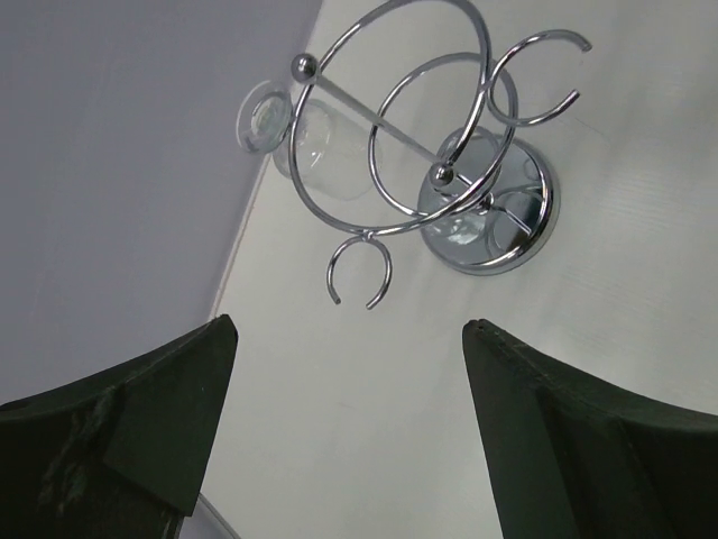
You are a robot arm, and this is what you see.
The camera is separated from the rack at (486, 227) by 0.44 m.
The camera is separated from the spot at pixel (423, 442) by 0.47 m.
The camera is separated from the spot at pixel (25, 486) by 0.06 m.
